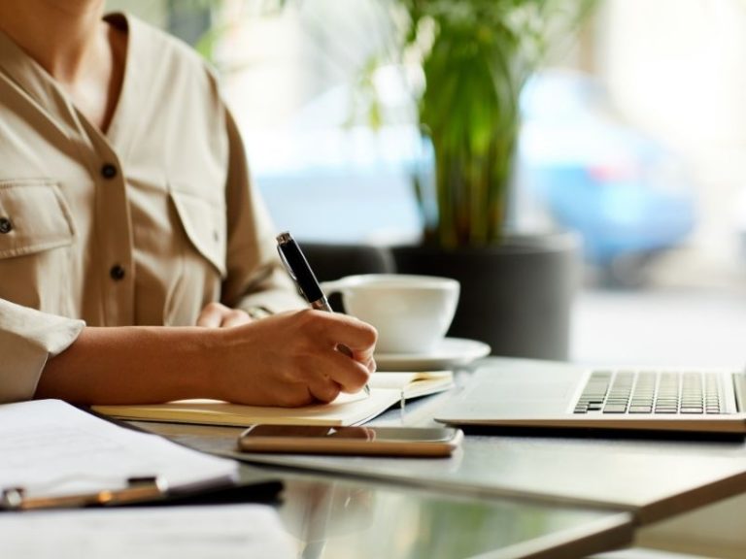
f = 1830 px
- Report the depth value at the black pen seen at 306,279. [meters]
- 1.37 m
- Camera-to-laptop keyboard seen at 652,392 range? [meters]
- 1.35 m
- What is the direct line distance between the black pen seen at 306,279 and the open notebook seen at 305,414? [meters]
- 0.12 m
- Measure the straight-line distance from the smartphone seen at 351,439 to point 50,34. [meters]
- 0.57 m
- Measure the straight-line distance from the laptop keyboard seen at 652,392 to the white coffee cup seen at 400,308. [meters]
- 0.25 m
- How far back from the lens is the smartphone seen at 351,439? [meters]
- 1.20 m
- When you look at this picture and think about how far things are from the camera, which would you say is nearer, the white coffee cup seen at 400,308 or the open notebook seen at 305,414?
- the open notebook
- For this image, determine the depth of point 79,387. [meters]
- 1.36 m
